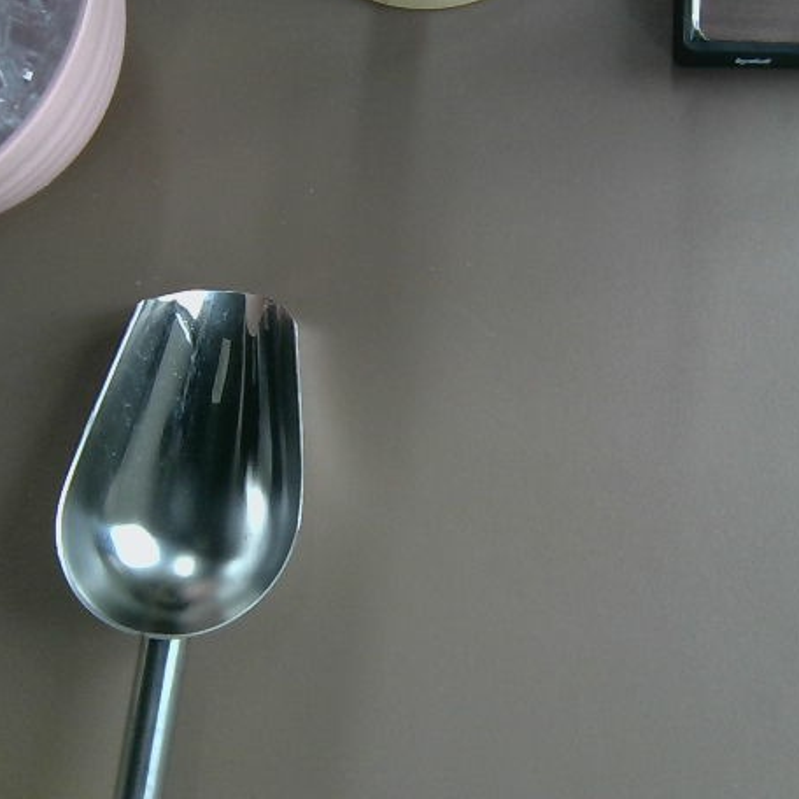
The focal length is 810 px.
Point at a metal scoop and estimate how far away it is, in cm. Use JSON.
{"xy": [183, 484], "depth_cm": 34.5}
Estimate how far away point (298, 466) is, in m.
0.334
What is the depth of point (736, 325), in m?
0.369
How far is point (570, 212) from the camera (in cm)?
37.2
